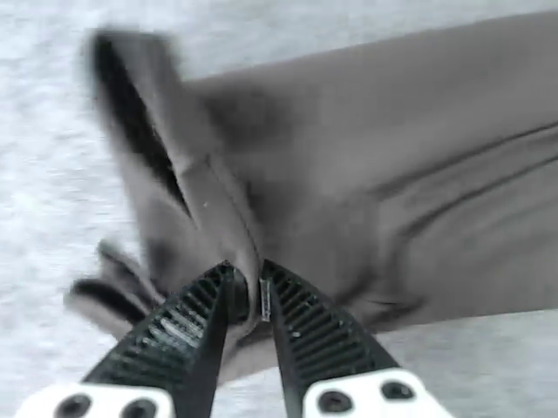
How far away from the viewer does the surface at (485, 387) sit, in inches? 8.5
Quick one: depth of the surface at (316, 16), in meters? 0.168
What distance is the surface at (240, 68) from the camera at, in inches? 6.8
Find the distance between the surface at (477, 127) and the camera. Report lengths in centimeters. 16.8
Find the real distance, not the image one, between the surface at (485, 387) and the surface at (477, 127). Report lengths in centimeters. 14.5
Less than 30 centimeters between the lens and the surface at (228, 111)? yes
